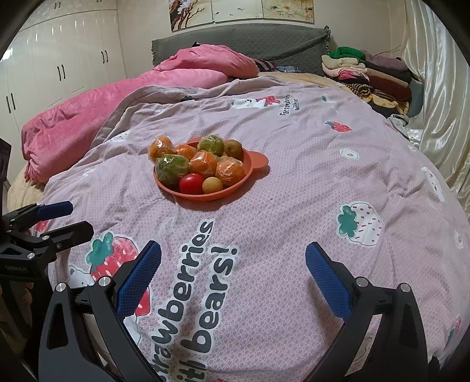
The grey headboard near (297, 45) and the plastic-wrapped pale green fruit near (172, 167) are 80.8 inches apart.
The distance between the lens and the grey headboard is 52.7 inches.
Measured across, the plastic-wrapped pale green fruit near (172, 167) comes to 1.8 inches.
